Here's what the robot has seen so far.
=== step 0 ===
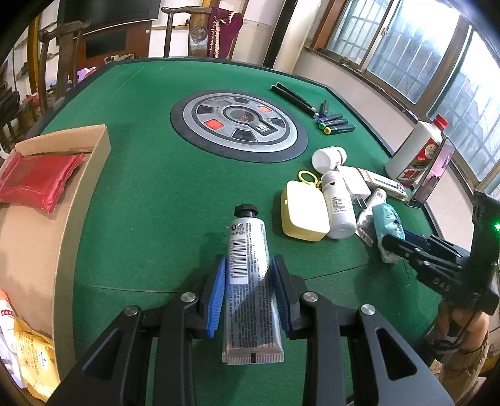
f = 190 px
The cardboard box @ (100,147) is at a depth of 150 mm.
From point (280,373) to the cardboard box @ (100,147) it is 270 mm.
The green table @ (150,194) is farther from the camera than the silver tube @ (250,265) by 61 mm.
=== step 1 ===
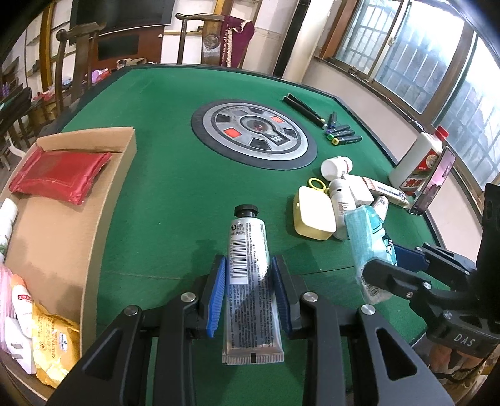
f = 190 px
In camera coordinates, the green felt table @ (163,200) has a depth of 189 mm.
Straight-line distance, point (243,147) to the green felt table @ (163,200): 143 mm.
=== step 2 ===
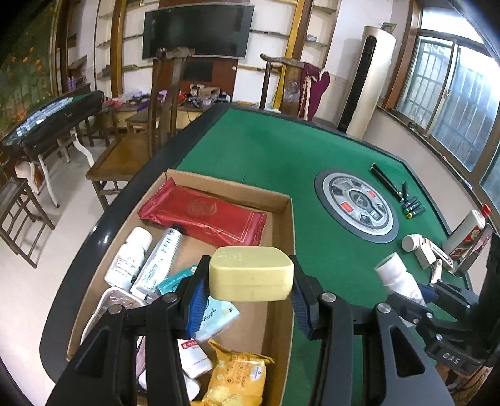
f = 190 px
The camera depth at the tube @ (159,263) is 196 mm.
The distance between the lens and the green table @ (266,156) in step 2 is 434 mm.
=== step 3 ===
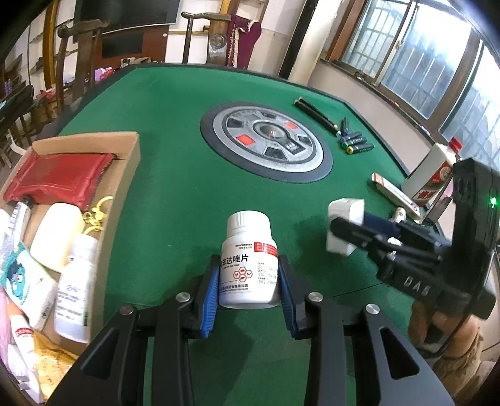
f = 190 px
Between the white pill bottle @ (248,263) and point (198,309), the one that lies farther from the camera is the white pill bottle @ (248,263).
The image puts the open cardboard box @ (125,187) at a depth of 159 mm.
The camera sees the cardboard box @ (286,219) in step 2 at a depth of 276 mm.
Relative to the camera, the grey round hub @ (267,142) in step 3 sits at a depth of 279 mm.
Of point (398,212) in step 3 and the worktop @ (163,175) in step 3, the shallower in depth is the worktop @ (163,175) in step 3.
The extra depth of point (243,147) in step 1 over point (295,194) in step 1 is 45 mm.
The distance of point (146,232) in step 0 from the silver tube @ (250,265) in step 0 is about 99 mm.
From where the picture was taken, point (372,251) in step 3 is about 120 mm away.
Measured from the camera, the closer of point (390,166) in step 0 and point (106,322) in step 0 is point (106,322) in step 0.
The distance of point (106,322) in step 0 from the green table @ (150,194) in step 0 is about 126 mm.
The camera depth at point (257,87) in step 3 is 449 mm.
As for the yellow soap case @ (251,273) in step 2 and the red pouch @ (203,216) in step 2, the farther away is the red pouch.
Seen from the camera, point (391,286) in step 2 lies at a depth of 133 mm.
